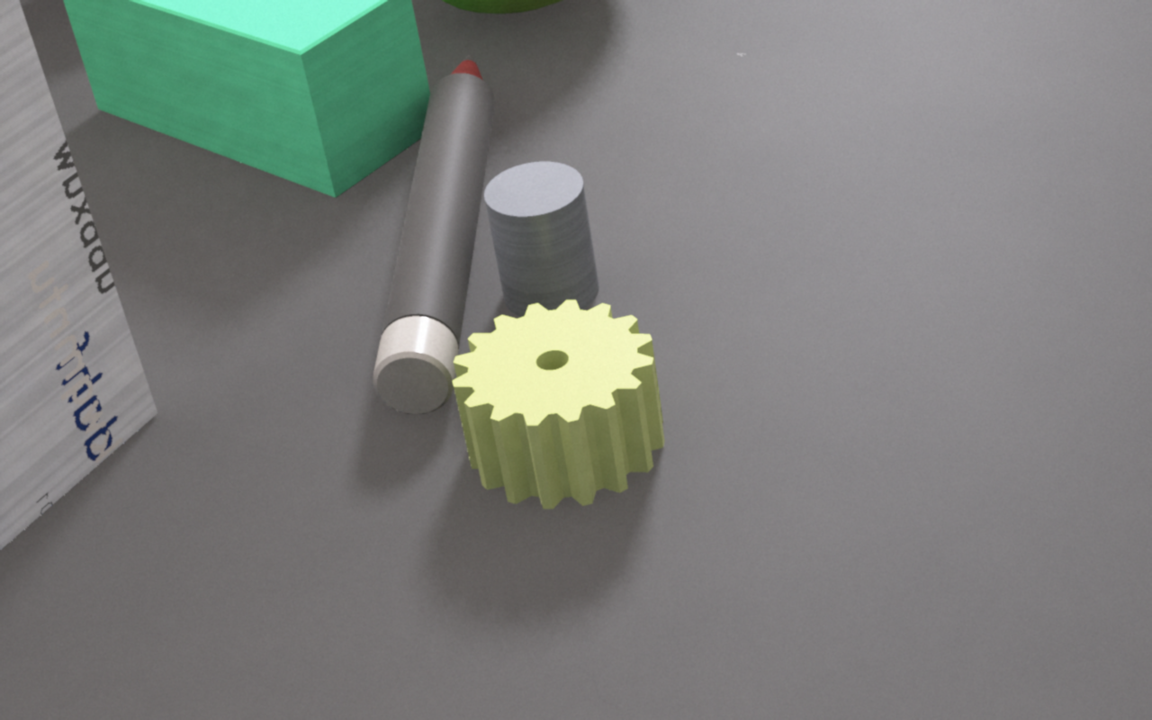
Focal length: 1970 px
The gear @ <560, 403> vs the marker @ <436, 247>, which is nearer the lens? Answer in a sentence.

The gear is in front.

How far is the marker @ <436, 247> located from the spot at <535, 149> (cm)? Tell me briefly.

About 7.3 centimetres apart.

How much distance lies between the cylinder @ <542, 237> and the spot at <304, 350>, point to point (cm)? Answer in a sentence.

I get 6.4 centimetres.

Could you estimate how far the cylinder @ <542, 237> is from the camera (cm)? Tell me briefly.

Looks like 44.6 centimetres.

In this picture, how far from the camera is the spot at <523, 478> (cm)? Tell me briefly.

40.8 centimetres, roughly.

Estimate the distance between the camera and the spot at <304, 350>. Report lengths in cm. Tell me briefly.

46.4 centimetres, roughly.

